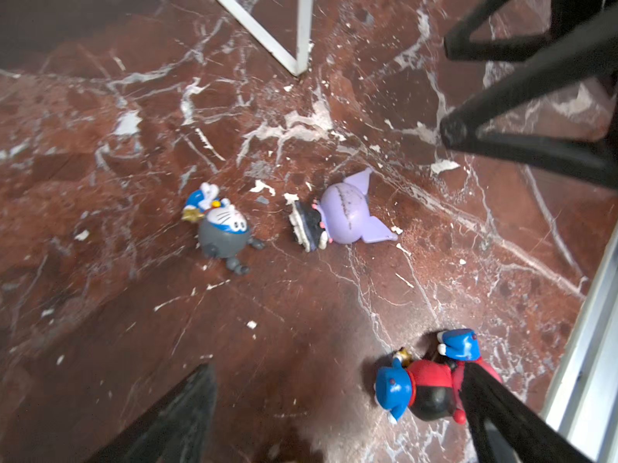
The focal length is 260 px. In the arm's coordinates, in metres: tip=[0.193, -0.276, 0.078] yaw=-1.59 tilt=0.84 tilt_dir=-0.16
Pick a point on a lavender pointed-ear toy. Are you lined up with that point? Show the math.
Lavender pointed-ear toy: pixel (338, 219)
Where the gripper would land if it went straight down: (317, 362)
Offset right in the picture ~ 0.008 m
Offset up in the picture ~ 0.077 m
Picture right, in the arm's axes = (cos(yaw), sin(yaw)) = (cos(-1.59), sin(-1.59)) = (-0.019, -1.000)
Picture up, in the arm's axes = (-sin(yaw), cos(yaw)) = (1.000, -0.019)
Move = offset right * picture right + offset up * picture up = 0.008 * (-0.019, -1.000) + 0.077 * (1.000, -0.019) = (0.077, -0.009) m
Target = tip + move = (0.193, -0.276) + (0.077, -0.009) = (0.270, -0.285) m
Distance to move = sqrt(0.077**2 + (-0.009)**2) = 0.078 m
Lined up (within 0.02 m)? 0.078 >= 0.02, so no
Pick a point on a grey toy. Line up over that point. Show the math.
Grey toy: pixel (225, 235)
Where the gripper would land if it went straight down: (317, 362)
Offset right in the picture ~ -0.056 m
Offset up in the picture ~ 0.065 m
Picture right, in the arm's axes = (cos(yaw), sin(yaw)) = (cos(-1.59), sin(-1.59)) = (-0.019, -1.000)
Picture up, in the arm's axes = (-sin(yaw), cos(yaw)) = (1.000, -0.019)
Move = offset right * picture right + offset up * picture up = -0.056 * (-0.019, -1.000) + 0.065 * (1.000, -0.019) = (0.066, 0.055) m
Target = tip + move = (0.193, -0.276) + (0.066, 0.055) = (0.259, -0.221) m
Distance to move = sqrt(0.066**2 + 0.055**2) = 0.086 m
Lined up before the move (within 0.02 m)? 0.086 >= 0.02, so no
